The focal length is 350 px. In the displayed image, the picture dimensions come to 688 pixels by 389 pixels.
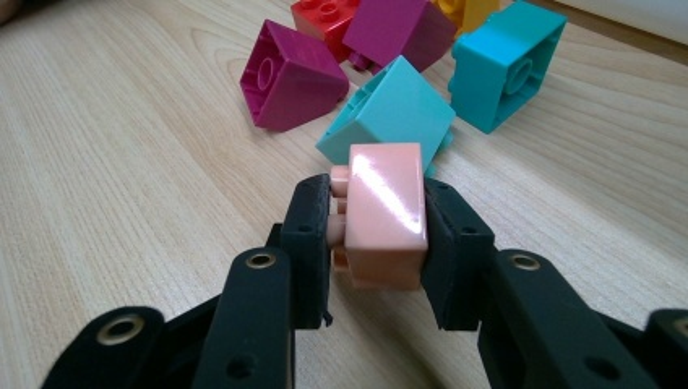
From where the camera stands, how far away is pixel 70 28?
23.2 cm

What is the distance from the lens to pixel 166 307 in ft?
0.376

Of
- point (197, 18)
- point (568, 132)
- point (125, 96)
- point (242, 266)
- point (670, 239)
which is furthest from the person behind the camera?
point (197, 18)

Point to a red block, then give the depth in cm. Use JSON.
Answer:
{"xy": [330, 18], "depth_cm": 15.5}

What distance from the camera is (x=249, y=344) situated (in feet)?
0.163

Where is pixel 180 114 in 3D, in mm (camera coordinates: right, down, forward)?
(-77, -38, 167)

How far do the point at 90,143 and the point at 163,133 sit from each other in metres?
0.038

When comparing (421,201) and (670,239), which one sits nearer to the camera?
(421,201)

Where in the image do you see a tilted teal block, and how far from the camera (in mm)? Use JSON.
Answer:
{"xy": [390, 114], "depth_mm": 109}

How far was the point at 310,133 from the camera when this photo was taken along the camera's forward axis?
14.7 centimetres

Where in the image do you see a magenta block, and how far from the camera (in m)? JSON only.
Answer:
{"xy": [288, 76], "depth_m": 0.129}

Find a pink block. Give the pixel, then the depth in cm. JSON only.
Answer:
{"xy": [385, 213], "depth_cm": 7.8}

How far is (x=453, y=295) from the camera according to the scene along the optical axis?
2.78 inches

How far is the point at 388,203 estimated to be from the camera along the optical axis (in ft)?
0.260

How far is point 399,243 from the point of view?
7.5 cm

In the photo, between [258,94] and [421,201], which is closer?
[421,201]

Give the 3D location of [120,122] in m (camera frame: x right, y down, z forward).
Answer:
(-0.109, -0.035, 0.171)

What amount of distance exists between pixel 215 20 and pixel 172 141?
0.308 feet

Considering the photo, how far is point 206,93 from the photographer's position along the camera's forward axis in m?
0.173

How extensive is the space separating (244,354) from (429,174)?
0.309 feet

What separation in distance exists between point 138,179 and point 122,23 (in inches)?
5.46
